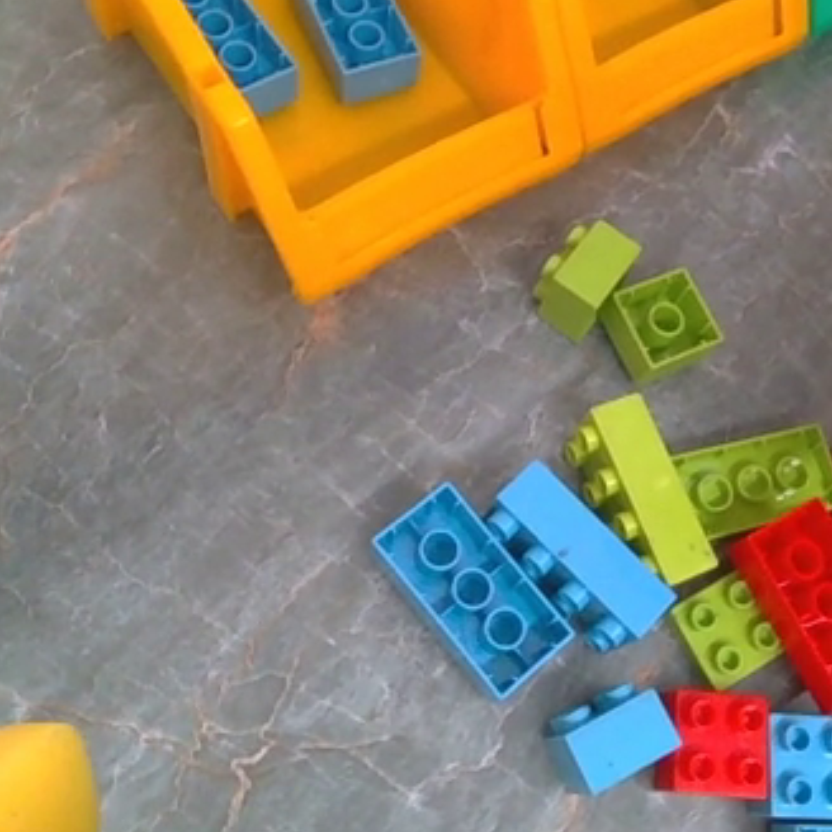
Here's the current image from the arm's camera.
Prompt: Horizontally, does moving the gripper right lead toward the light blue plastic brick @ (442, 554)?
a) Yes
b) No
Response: b

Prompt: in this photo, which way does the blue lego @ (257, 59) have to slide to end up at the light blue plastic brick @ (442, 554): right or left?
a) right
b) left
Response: a

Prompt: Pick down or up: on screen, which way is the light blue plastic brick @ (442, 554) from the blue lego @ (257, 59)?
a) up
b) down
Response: b

